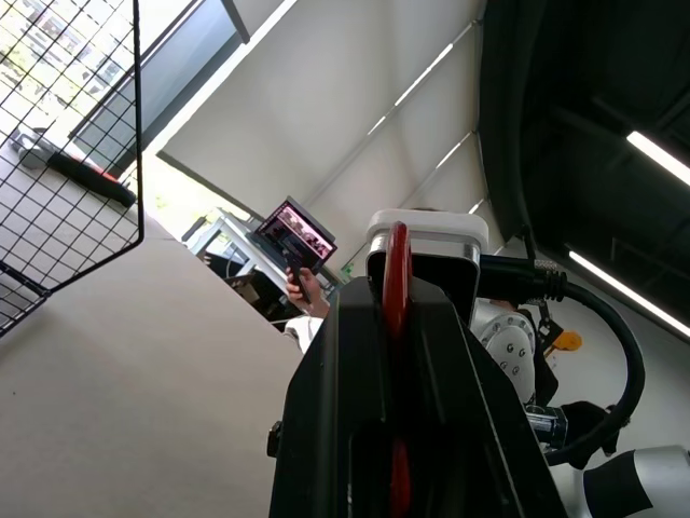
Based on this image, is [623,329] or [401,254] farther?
[623,329]

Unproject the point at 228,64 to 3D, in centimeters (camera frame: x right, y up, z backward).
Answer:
(-37.9, 62.7, -136.8)

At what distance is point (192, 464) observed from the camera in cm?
25.4

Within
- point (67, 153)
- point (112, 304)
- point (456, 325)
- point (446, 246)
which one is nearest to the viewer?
point (456, 325)

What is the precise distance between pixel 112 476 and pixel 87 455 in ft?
0.051

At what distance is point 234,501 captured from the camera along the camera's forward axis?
25.4cm

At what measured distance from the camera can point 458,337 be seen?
0.068 meters

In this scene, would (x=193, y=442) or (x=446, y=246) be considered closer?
(x=446, y=246)

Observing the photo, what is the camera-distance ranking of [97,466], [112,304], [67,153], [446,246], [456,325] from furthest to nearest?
[67,153] → [112,304] → [97,466] → [446,246] → [456,325]

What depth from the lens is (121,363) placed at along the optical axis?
0.927ft

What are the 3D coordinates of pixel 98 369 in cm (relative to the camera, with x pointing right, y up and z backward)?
(-15.2, -6.8, -26.2)

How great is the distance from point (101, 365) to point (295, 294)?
2.529 ft

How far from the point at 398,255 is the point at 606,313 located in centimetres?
11.8

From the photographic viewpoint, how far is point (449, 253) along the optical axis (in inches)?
5.59

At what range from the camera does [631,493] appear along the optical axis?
1.014 feet

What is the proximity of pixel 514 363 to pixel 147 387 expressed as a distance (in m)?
0.231

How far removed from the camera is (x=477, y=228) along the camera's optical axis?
14.3 centimetres

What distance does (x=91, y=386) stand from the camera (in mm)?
245

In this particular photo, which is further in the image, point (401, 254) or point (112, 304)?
point (112, 304)

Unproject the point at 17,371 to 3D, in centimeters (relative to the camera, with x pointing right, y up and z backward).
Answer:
(-16.7, -5.7, -21.5)

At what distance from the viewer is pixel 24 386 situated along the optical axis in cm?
21.1

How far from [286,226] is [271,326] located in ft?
3.340
